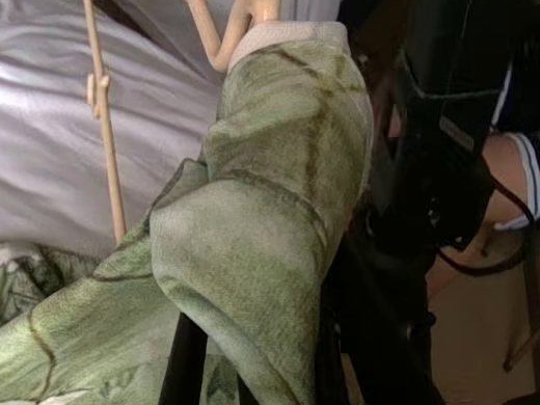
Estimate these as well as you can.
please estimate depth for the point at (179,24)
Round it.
It's 123 centimeters away.
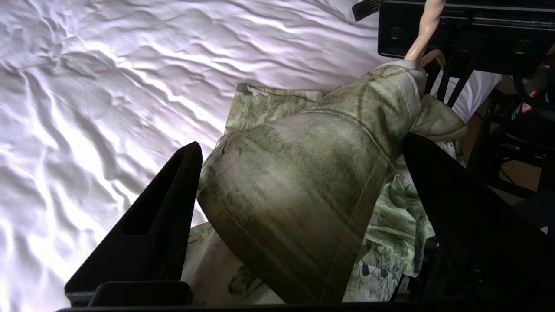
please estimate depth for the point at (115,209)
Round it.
It's 43 centimeters away.
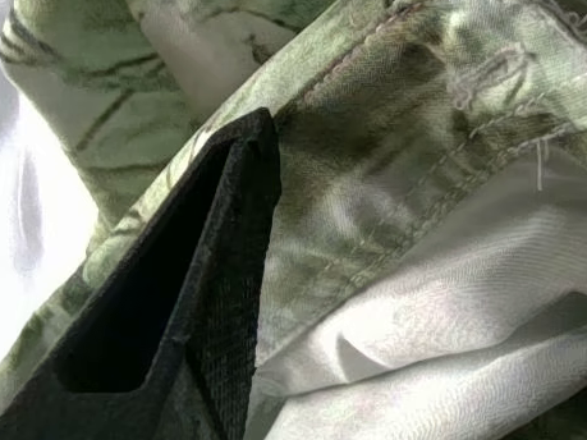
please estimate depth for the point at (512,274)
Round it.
It's 11 centimeters away.
